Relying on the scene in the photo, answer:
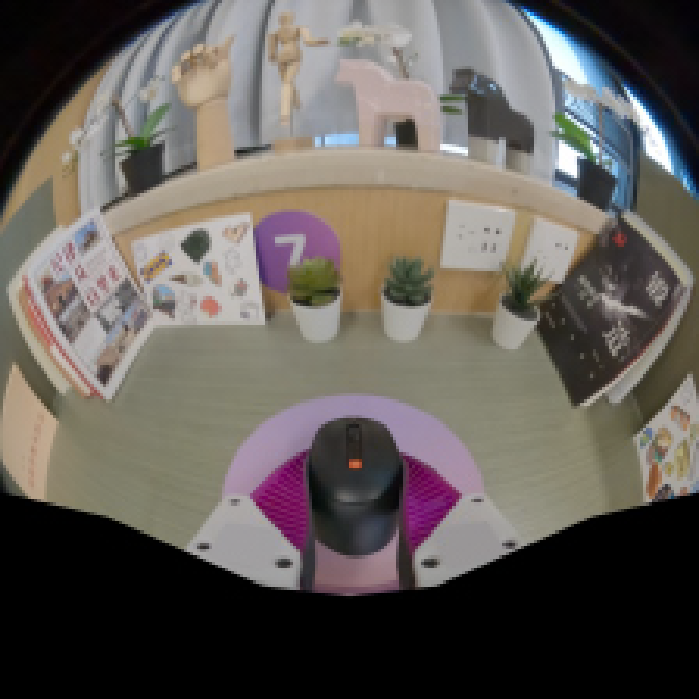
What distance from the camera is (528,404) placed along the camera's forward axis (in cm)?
26.1

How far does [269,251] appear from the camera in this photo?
12.19 inches

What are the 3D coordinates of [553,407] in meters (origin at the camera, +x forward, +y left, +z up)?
(0.254, -0.245, -0.070)

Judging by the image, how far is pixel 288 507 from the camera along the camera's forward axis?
0.091 metres

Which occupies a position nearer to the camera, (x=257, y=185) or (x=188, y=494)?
(x=188, y=494)

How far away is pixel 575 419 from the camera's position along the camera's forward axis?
23.7 centimetres

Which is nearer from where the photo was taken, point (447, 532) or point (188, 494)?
point (447, 532)

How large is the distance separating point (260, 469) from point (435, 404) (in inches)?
7.23

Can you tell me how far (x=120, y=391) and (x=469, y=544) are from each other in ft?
1.395

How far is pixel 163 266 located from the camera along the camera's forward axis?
31.0cm

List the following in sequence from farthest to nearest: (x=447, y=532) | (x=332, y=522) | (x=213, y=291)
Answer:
(x=213, y=291) → (x=332, y=522) → (x=447, y=532)

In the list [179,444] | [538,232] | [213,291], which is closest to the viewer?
[179,444]

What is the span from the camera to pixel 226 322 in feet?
1.198

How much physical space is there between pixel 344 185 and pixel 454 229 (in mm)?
131

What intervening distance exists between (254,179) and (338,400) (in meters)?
0.256

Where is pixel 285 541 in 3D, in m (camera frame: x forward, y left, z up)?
(0.070, 0.021, -0.062)

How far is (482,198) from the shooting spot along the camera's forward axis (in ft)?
0.811

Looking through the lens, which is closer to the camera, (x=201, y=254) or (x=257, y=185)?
(x=257, y=185)

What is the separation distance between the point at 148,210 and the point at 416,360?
40.5 centimetres

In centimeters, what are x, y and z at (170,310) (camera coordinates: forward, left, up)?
(35.4, 27.9, 5.9)

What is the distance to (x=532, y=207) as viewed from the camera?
24.2cm

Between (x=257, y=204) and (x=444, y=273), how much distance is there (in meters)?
0.242

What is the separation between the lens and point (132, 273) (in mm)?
315
